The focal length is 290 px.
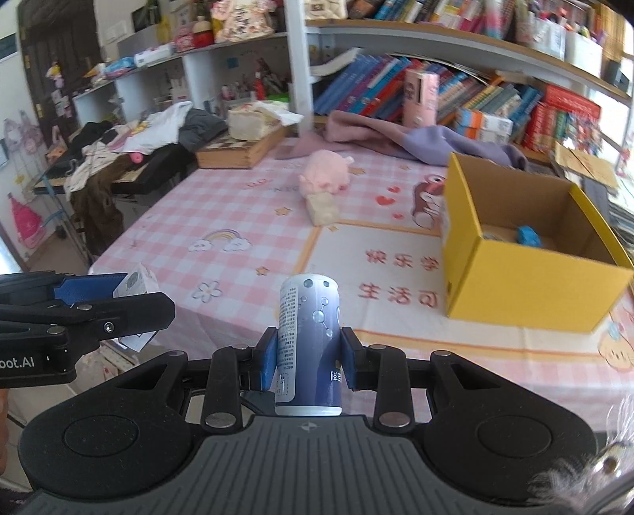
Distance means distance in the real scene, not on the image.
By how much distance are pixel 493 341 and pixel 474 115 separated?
23.10 inches

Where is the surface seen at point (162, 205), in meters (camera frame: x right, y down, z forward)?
(-0.301, -0.122, 0.562)

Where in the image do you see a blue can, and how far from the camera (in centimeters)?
[308, 345], 12.5 centimeters

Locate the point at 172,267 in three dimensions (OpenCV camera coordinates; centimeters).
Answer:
(-20.0, 0.6, 41.5)

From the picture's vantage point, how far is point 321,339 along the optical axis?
0.417ft

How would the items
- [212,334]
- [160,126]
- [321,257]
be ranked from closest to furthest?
[212,334], [321,257], [160,126]

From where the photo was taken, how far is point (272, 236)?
1.479ft

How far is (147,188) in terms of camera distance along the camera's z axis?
2.226 feet

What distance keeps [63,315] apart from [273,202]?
457mm

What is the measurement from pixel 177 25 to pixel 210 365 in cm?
129.6

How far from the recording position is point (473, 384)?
0.229ft

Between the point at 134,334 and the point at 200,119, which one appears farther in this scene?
the point at 200,119

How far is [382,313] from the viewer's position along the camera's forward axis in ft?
1.084

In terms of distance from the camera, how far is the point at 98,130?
0.784m

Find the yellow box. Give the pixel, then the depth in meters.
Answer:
(523, 285), 0.248 meters

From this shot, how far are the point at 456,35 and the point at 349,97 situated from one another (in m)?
0.357

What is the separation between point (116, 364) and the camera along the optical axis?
97.9cm

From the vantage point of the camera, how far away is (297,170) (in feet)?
2.007

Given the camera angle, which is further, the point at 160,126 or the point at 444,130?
the point at 160,126
